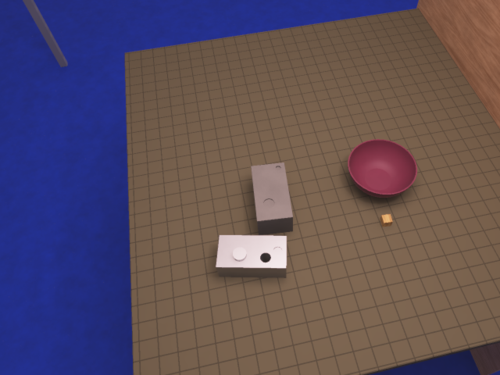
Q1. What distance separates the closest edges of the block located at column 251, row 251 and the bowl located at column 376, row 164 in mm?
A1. 222

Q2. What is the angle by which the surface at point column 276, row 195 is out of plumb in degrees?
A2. 89

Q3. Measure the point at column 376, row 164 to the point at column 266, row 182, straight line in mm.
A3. 317

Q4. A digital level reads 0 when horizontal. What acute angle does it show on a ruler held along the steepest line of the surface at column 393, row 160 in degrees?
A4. 49

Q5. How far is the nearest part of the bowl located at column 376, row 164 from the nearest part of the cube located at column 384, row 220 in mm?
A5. 41

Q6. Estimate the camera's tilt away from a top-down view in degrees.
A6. 34

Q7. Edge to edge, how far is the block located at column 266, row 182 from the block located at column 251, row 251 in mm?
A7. 29

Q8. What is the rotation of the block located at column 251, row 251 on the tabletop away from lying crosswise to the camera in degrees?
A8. 3

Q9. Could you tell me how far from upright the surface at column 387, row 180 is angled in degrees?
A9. 89

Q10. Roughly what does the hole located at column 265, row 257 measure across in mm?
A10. 24

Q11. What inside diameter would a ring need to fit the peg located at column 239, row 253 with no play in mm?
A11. 30

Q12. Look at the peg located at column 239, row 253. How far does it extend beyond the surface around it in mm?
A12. 9

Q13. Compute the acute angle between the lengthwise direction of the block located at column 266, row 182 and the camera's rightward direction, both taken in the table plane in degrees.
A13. 85

